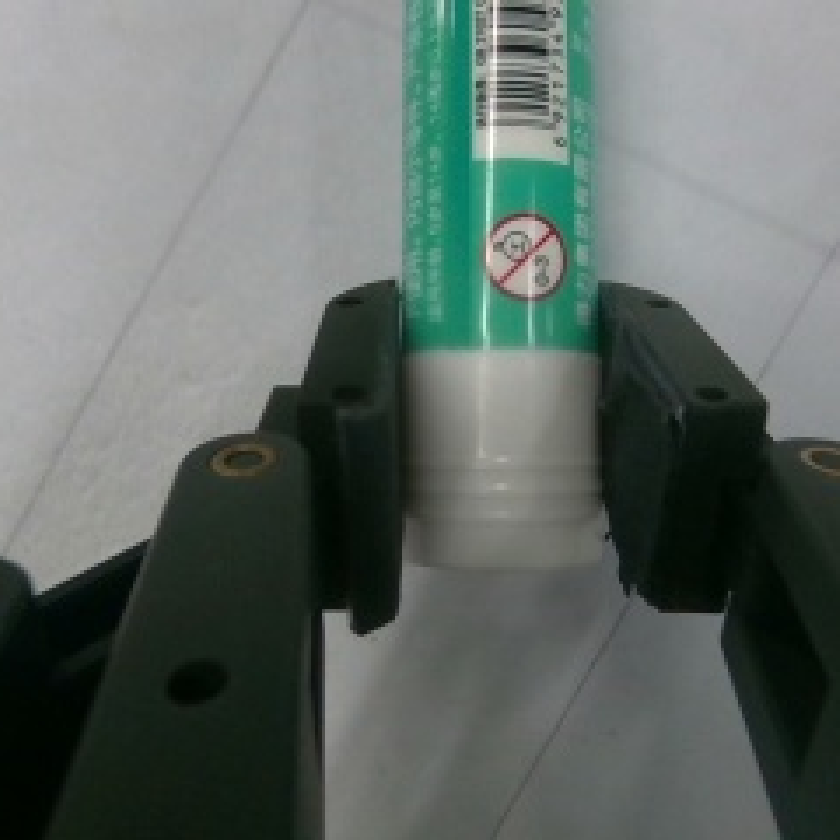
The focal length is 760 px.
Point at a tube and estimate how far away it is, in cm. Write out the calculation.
Position in the image: (495, 264)
Opposite edges: (405, 286), (594, 283)
Span in the image = √((594 - 405)² + (286 - 283)²) = 189 px
Actual span ≈ 2.1 cm
Distance from the camera = focal length · actual span / span in the image = 760 · 2.1 / 189 = 8.4 cm
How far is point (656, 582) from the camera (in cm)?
7.7
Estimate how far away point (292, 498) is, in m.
0.067
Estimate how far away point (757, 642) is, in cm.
7.3
